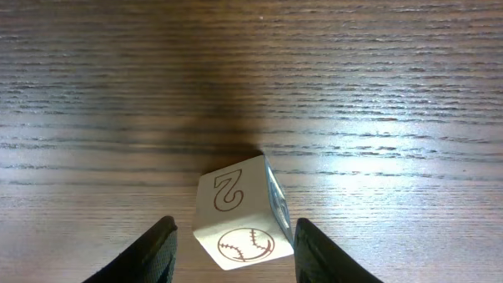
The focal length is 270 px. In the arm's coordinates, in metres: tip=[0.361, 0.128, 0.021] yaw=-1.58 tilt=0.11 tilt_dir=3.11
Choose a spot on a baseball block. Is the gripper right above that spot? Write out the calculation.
Baseball block: pixel (240, 220)
Spot straight below the gripper: (233, 231)
Offset right in the picture ≈ 0.003 m
Offset up in the picture ≈ 0.007 m
Picture right, in the arm's axes = (cos(yaw), sin(yaw)) = (cos(-1.58), sin(-1.58)) = (-0.009, -1.000)
Picture up, in the arm's axes = (-sin(yaw), cos(yaw)) = (1.000, -0.009)
Move = offset right × picture right + offset up × picture up = 0.003 × (-0.009, -1.000) + 0.007 × (1.000, -0.009) = (0.007, -0.003) m
Target = tip + move = (0.361, 0.128) + (0.007, -0.003) = (0.368, 0.125) m
Length of the move = √(0.007² + (-0.003)²) = 0.008 m
Lined up (within 0.02 m)? 0.008 < 0.02, so yes
